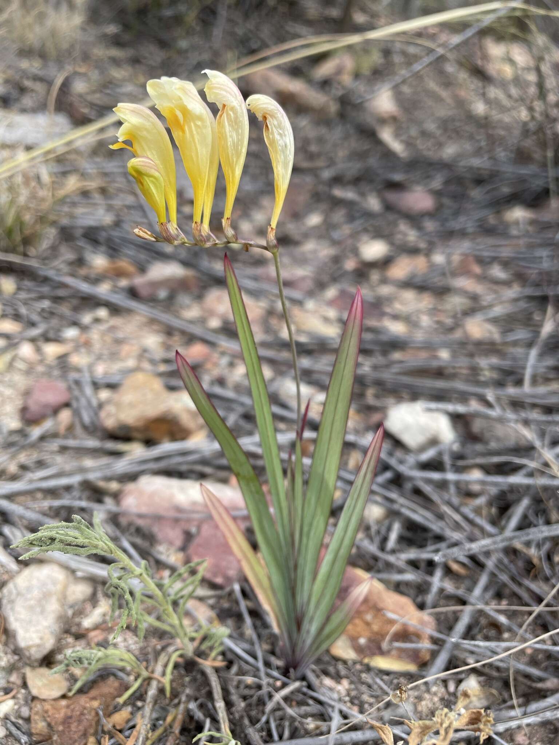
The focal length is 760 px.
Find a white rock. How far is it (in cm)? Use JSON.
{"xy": [418, 425], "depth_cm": 31.9}
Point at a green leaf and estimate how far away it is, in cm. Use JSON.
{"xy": [327, 451], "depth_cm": 21.1}
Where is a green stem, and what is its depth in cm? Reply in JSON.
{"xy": [289, 333], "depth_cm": 17.9}
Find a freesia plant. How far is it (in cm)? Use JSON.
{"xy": [290, 490], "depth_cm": 21.3}
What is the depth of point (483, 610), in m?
0.251
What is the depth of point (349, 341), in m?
0.199
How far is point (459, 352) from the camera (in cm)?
39.2
